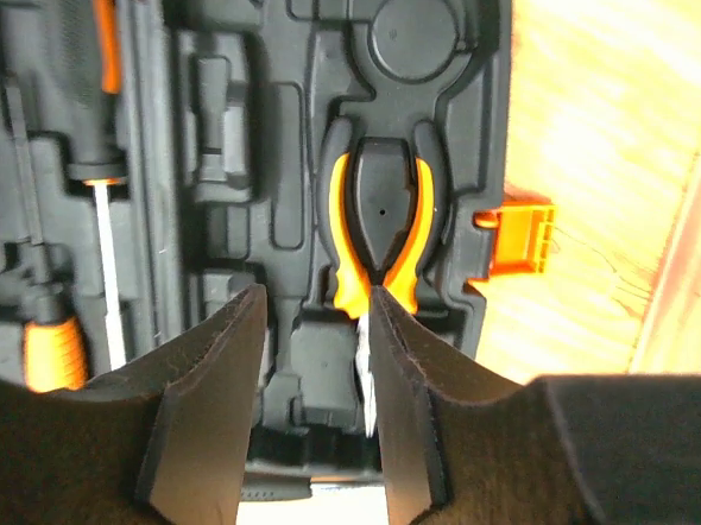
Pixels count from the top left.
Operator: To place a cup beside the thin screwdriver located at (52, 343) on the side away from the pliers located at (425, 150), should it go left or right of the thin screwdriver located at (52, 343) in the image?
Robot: left
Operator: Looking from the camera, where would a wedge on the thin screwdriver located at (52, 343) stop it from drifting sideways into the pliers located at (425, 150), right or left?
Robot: right
